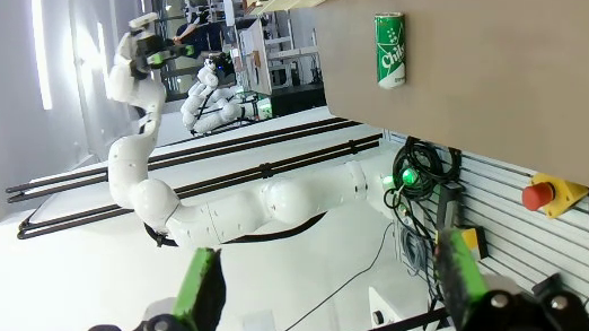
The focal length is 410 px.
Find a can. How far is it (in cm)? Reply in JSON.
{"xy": [388, 23], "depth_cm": 69.4}
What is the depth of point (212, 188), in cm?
164.0
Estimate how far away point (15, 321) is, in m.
1.435
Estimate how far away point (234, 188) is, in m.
1.689
